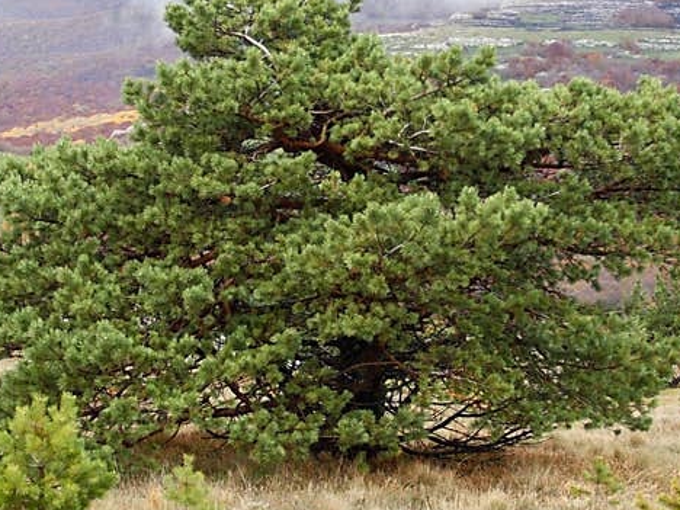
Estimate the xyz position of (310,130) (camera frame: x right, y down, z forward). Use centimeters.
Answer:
(-38, -162, 1165)

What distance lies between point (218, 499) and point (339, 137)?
14.8ft

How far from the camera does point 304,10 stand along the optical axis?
12.2 metres

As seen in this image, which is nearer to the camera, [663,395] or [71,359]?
[71,359]

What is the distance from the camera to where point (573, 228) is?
33.6 ft

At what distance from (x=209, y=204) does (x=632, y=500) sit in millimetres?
6084

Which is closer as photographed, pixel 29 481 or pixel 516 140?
pixel 29 481

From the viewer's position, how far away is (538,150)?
36.7 ft

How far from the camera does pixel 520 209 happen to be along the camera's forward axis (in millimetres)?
8993

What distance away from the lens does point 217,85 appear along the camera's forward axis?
10.7 m

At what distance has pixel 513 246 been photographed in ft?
33.2

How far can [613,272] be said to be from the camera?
1072 cm

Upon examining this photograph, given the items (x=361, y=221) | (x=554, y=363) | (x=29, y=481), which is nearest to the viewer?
(x=29, y=481)

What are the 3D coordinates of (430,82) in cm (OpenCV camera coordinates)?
(113, -215, 1119)

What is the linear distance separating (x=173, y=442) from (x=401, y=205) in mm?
6346

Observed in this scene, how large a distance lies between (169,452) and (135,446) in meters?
1.28

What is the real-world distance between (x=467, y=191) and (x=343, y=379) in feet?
12.3

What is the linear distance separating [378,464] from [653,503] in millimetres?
3522

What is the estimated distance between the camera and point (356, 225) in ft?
30.4

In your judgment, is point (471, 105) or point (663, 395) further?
point (663, 395)

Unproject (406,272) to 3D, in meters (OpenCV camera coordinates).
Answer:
(0.69, 0.18, 9.39)

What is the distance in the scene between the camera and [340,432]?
33.4 feet

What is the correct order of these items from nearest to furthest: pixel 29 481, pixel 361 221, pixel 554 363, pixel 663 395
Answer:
pixel 29 481, pixel 361 221, pixel 554 363, pixel 663 395
